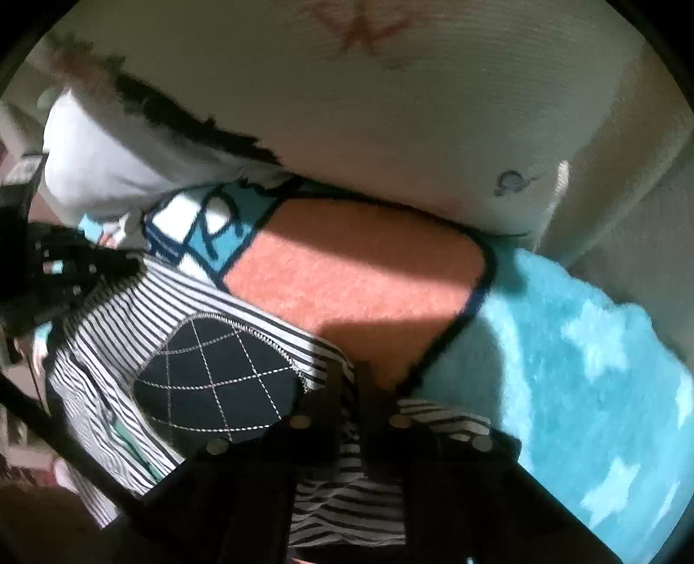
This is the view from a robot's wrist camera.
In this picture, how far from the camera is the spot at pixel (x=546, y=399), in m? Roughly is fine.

Approx. 0.10 m

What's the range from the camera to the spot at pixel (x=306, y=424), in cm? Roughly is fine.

Approx. 8 cm

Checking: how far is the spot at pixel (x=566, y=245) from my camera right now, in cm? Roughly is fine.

Approx. 11 cm

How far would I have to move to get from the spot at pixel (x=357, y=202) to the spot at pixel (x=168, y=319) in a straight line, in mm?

Approx. 141 mm

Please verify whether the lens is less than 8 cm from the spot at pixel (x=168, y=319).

No

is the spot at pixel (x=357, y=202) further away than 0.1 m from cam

Yes

